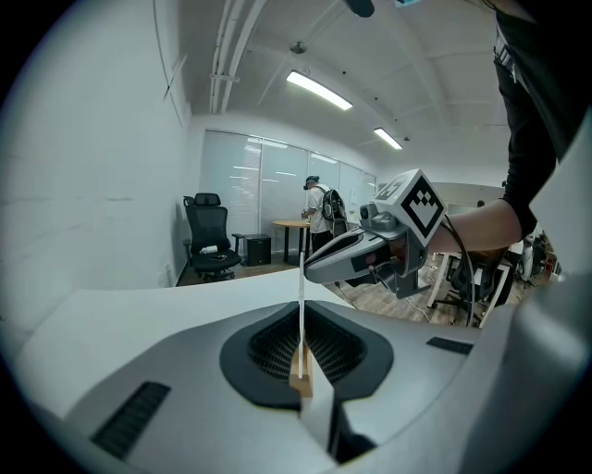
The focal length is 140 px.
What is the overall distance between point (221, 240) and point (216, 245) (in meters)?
0.090

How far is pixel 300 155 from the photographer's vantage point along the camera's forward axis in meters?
2.758

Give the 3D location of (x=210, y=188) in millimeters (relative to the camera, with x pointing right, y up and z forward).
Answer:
(-1442, 784, 2031)

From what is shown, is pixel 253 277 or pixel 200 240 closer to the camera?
pixel 253 277

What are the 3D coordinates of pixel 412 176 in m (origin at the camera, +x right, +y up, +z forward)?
(0.130, 0.068, 0.127)

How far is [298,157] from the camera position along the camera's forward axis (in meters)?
2.748

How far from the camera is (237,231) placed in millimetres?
2407

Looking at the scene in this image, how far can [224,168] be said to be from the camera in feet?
6.824

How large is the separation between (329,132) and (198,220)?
346.2cm

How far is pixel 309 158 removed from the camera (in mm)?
2887

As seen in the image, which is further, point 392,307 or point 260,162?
point 260,162

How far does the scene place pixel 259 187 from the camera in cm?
246.8

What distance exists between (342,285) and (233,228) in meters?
2.011

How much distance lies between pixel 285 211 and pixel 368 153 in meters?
3.537

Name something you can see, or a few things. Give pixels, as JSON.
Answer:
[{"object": "sheet", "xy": [302, 289]}]

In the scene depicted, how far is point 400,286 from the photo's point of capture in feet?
0.521

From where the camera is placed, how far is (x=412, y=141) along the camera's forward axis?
314.9cm

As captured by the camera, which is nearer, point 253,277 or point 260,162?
point 253,277
